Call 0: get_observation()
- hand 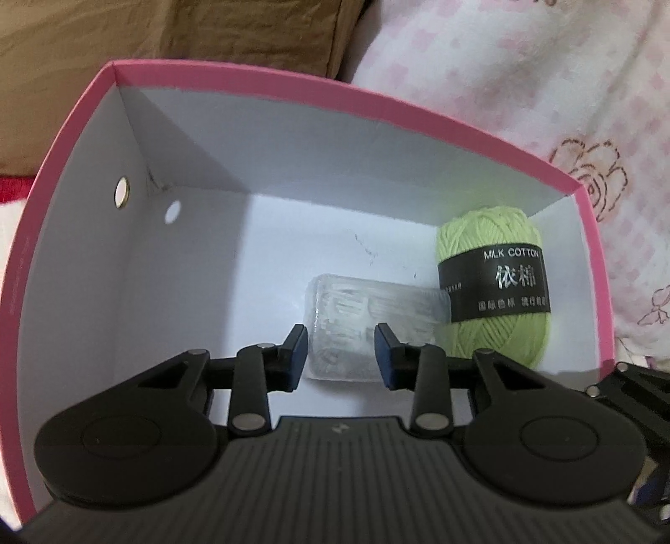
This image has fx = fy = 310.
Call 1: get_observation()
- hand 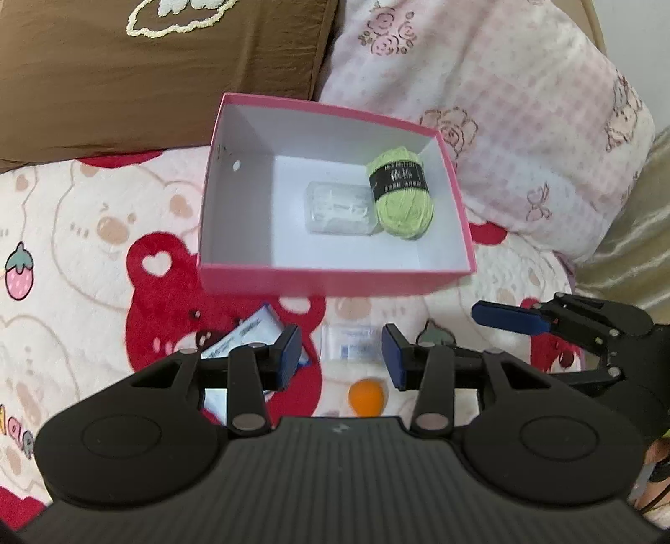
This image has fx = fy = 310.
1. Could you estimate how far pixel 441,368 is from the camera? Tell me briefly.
3.3 in, roughly.
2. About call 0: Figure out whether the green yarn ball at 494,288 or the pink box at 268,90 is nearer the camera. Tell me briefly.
The pink box, I think.
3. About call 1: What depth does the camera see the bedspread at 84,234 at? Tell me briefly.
11.7 in or so.
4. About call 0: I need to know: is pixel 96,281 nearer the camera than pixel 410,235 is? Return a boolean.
true
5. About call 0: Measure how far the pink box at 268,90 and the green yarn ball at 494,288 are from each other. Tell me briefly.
Estimated: 6.0 in.
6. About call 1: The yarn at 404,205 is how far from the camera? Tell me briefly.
The yarn at 404,205 sits about 14.7 in away.
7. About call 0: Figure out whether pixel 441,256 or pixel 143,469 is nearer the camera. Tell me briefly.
pixel 143,469
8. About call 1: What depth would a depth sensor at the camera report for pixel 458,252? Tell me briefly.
Its depth is about 13.8 in.
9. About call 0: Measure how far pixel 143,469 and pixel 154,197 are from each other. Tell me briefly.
About 7.3 in apart.
